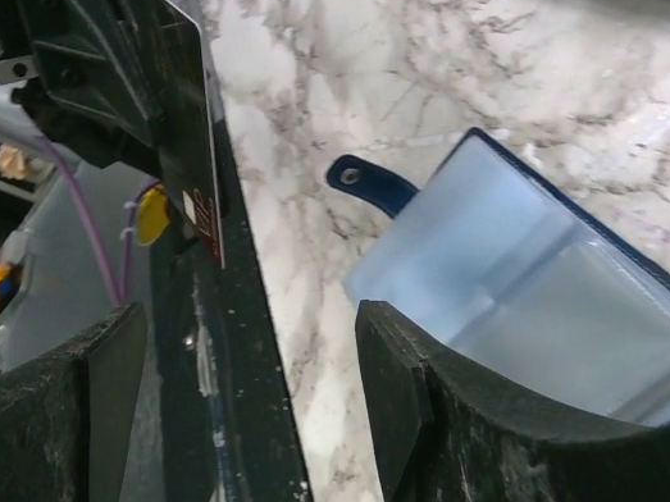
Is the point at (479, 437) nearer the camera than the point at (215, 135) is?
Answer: yes
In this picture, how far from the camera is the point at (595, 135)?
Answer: 239mm
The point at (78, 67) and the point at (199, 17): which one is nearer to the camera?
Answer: the point at (78, 67)
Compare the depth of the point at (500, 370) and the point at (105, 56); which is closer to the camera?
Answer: the point at (105, 56)
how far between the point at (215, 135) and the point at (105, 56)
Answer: 308mm
